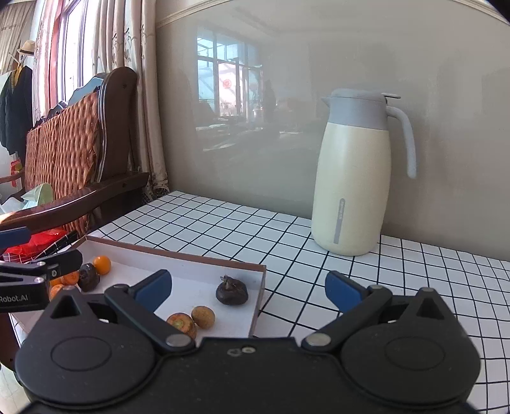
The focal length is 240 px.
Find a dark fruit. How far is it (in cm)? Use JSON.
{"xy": [231, 292], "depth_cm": 29.0}
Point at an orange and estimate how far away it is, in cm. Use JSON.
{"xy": [101, 263], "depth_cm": 32.8}
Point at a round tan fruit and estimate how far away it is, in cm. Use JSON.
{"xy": [202, 315], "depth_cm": 25.3}
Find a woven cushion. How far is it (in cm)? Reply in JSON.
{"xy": [62, 147], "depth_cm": 69.9}
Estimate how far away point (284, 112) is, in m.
0.484
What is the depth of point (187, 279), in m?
0.336
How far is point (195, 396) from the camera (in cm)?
3.8
